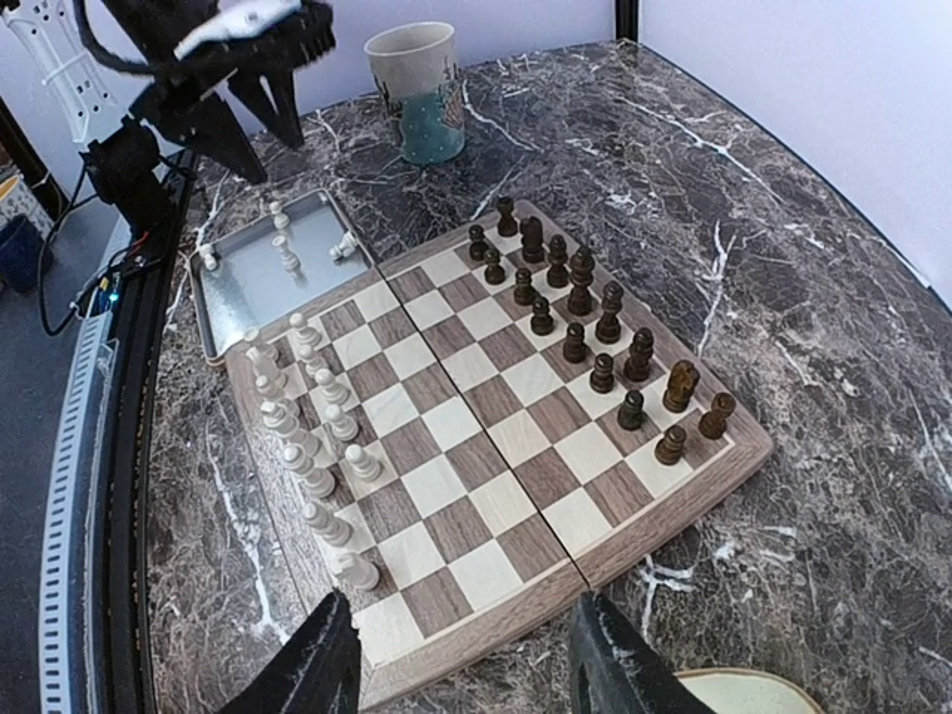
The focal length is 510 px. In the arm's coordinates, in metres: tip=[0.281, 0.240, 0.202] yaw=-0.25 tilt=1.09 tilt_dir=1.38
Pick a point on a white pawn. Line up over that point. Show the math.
White pawn: at (365, 467)
Going straight down, the gripper lands at: (508, 660)
Error right in the image: about -0.077 m
Error up in the image: about 0.107 m
Image right, in the arm's axes = (cos(yaw), sin(yaw)) = (cos(-0.25), sin(-0.25)) = (0.969, -0.247)
Image up, in the arm's axes = (-sin(yaw), cos(yaw)) = (0.247, 0.969)
Move = error right * image right + error up * image up = -0.077 * (0.969, -0.247) + 0.107 * (0.247, 0.969) = (-0.048, 0.123) m
New position = tip + move = (0.281, 0.240) + (-0.048, 0.123) = (0.233, 0.363) m
Length of the move = sqrt((-0.048)^2 + 0.123^2) = 0.132 m
Lined up already (within 0.02 m)? 0.132 >= 0.02, so no
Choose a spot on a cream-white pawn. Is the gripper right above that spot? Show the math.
Cream-white pawn: at (351, 568)
Going straight down, the gripper lands at: (508, 660)
Error right in the image: about -0.080 m
Error up in the image: about 0.047 m
Image right, in the arm's axes = (cos(yaw), sin(yaw)) = (cos(-0.25), sin(-0.25)) = (0.969, -0.247)
Image up, in the arm's axes = (-sin(yaw), cos(yaw)) = (0.247, 0.969)
Move = error right * image right + error up * image up = -0.080 * (0.969, -0.247) + 0.047 * (0.247, 0.969) = (-0.066, 0.065) m
New position = tip + move = (0.281, 0.240) + (-0.066, 0.065) = (0.215, 0.305) m
Length of the move = sqrt((-0.066)^2 + 0.065^2) = 0.093 m
Lined up (within 0.02 m)? 0.093 >= 0.02, so no
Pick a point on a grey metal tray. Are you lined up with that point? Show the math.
Grey metal tray: at (243, 296)
Going straight down, the gripper lands at: (508, 660)
Error right in the image: about -0.232 m
Error up in the image: about 0.301 m
Image right, in the arm's axes = (cos(yaw), sin(yaw)) = (cos(-0.25), sin(-0.25)) = (0.969, -0.247)
Image up, in the arm's axes = (-sin(yaw), cos(yaw)) = (0.247, 0.969)
Move = error right * image right + error up * image up = -0.232 * (0.969, -0.247) + 0.301 * (0.247, 0.969) = (-0.150, 0.349) m
New position = tip + move = (0.281, 0.240) + (-0.150, 0.349) = (0.131, 0.589) m
Length of the move = sqrt((-0.150)^2 + 0.349^2) = 0.380 m
Lined up (within 0.02 m)? 0.380 >= 0.02, so no
